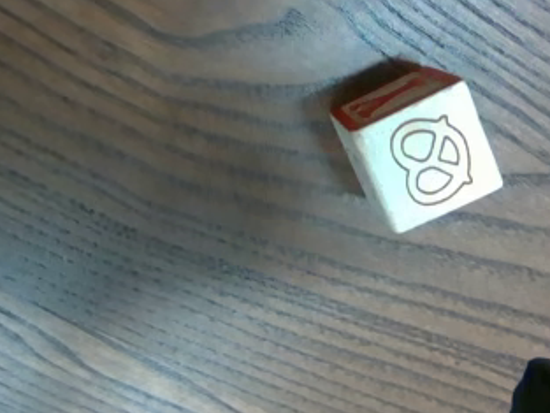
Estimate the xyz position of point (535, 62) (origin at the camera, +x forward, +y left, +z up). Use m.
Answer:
(0.171, -0.074, 0.041)

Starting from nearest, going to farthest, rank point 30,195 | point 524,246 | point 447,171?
point 447,171, point 30,195, point 524,246

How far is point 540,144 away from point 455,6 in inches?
1.96

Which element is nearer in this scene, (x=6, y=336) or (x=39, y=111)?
(x=39, y=111)

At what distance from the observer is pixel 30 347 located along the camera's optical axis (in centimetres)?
18.5

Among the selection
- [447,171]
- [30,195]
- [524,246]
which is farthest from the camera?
[524,246]

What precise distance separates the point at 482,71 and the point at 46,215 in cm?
13.7

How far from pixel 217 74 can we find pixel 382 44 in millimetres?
48

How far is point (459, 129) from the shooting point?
0.471 feet

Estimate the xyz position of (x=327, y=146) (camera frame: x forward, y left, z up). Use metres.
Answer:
(0.173, -0.015, 0.018)

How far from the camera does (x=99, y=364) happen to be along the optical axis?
19.0cm

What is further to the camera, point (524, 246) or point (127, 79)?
point (524, 246)

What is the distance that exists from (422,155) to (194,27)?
0.071m

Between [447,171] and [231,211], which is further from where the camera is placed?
[231,211]

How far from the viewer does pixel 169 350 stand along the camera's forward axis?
0.191 meters

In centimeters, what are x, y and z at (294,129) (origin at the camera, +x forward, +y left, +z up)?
(17.0, -0.5, 2.3)

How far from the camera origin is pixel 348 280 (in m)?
0.189

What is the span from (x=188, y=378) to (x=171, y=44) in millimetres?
111

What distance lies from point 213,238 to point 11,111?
0.235 feet

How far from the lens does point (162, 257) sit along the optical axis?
0.180 meters

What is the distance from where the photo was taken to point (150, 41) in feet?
0.516

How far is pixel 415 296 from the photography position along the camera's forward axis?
0.193 metres

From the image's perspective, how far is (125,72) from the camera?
6.27 inches
